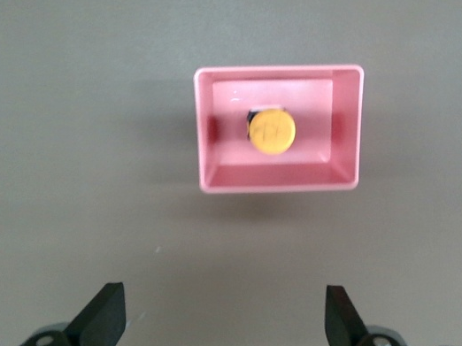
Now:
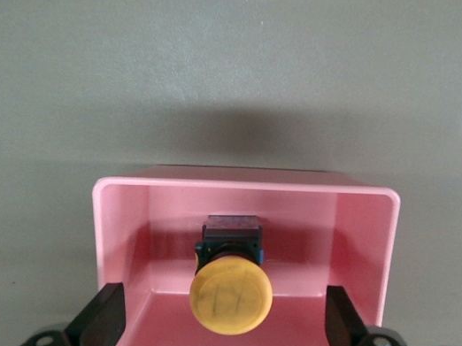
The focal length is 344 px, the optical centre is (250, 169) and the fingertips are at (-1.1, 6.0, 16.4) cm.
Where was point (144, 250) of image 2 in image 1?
[212, 133]
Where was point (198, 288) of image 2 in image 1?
[254, 124]
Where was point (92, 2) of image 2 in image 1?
out of view
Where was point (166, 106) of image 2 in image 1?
[221, 40]
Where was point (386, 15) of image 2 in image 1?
out of view
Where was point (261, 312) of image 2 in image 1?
[289, 138]
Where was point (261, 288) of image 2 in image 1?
[288, 123]
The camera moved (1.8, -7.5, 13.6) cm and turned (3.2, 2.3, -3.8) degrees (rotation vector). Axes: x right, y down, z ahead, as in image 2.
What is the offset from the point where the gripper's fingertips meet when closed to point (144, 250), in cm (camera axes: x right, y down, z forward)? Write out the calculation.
Same point in image 1: (212, 133)
Lens distortion: small
Corrected for the turn = (212, 133) rotated by (-3.2, -2.3, 3.8) degrees = (200, 149)
Disparity in y = 149 − 250 = -101 px
Pixels from centre = 149 − 169 = -20 px
Depth = (focal length × move down − pixels from centre × move ahead) / disparity = (344 × (-7.5) − (-20) × 13.6) / (-101) = (-2580 − (-272)) / (-101) = -2308 / (-101) = 22.9 cm
Right of the camera = (x − centre x) × depth / focal length = (144 − 250) × 22.9 / 344 = -7.1 cm
Down from the camera = (y − centre y) × depth / focal length = (250 − 169) × 22.9 / 344 = 5.4 cm
Offset = (right, down, depth) − fingertips = (-7.1, 5.4, 22.9) − (-1.1, 6.0, 16.4) = (-6.0, -0.6, 6.5) cm
If I closed now, would that point be between the fingertips? no
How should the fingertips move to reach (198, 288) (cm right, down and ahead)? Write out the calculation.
Same point in image 1: (254, 124)
Lens distortion: small
Corrected for the turn = (254, 124) rotated by (-3.2, -2.3, 3.8) degrees = (243, 143)
Disparity in y = 143 − 288 = -145 px
Pixels from centre = 143 − 169 = -26 px
Depth = (focal length × move down − pixels from centre × move ahead) / disparity = (344 × (-7.5) − (-26) × 13.6) / (-145) = (-2580 − (-353.6)) / (-145) = -2226.4 / (-145) = 15.4 cm
Right of the camera = (x − centre x) × depth / focal length = (198 − 250) × 15.4 / 344 = -2.3 cm
Down from the camera = (y − centre y) × depth / focal length = (288 − 169) × 15.4 / 344 = 5.3 cm
Offset = (right, down, depth) − fingertips = (-2.3, 5.3, 15.4) − (-1.1, 6.0, 16.4) = (-1.2, -0.7, -1.0) cm
If I closed now, would that point be between the fingertips? yes
